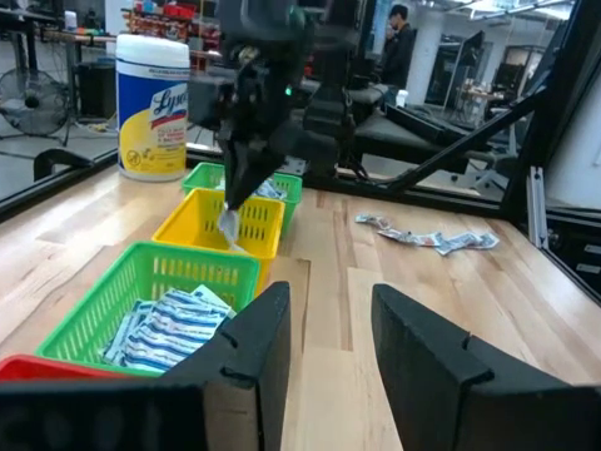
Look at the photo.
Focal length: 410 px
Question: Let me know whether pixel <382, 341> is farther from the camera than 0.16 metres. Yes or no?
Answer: no

